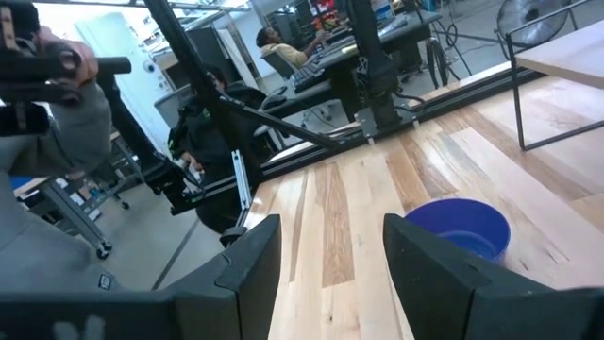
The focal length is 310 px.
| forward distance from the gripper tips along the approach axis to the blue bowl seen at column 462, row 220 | 0.227 metres |
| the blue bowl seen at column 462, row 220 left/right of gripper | right |
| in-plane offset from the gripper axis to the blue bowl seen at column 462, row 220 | right by 0.180 metres / down by 0.127 metres |
